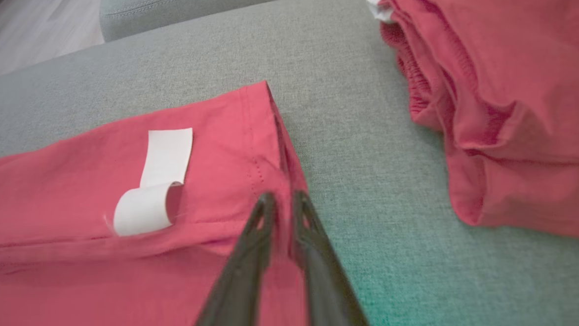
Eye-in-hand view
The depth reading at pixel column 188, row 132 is 131 mm.
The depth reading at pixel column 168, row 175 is 119 mm.
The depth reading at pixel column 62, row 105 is 206 mm.
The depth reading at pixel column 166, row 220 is 103 mm.
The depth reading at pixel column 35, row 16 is 1344 mm.
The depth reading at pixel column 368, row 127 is 149 mm.
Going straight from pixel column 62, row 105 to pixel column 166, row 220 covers 194 mm.
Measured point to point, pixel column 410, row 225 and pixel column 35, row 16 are 2174 mm apart.
